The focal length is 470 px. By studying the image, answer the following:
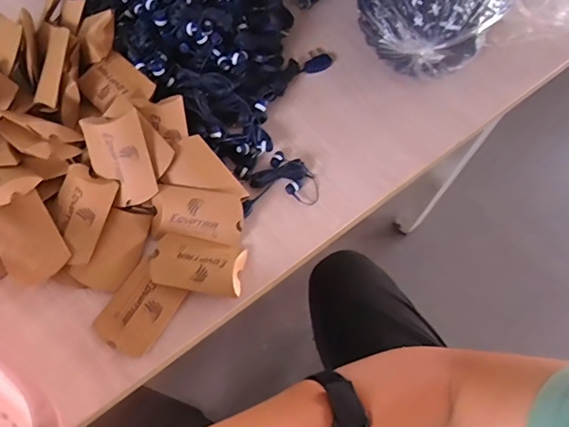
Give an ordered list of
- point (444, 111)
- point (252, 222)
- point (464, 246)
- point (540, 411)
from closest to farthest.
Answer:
point (540, 411), point (252, 222), point (444, 111), point (464, 246)

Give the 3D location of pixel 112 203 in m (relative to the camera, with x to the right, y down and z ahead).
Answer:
(-0.167, -0.010, 0.455)

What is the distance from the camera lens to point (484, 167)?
1.255 m

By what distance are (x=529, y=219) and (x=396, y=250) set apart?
365mm

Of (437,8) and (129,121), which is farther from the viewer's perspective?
(437,8)

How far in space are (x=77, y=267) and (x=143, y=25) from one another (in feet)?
0.833

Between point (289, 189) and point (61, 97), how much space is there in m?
0.246

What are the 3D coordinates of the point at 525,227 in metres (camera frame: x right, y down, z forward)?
(0.661, 0.041, 1.323)

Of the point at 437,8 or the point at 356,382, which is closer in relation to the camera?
the point at 356,382

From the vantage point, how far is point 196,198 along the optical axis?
46.7cm

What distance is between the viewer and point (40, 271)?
16.67 inches

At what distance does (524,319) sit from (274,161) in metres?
1.208

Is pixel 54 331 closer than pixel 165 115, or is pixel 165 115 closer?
pixel 54 331

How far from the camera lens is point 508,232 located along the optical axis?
1.340 meters

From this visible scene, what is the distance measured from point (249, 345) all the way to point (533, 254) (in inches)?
33.21

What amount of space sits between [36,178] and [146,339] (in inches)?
6.96

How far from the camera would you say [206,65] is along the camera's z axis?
0.513 metres

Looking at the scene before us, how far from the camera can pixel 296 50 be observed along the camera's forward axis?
596mm

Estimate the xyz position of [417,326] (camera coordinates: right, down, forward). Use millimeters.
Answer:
(181, 155, 642)

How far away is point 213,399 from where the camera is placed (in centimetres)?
113.8

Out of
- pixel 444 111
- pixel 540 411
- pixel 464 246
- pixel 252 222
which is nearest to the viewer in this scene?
pixel 540 411

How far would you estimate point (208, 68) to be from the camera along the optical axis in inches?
20.24

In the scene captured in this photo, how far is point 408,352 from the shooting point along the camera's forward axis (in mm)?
396
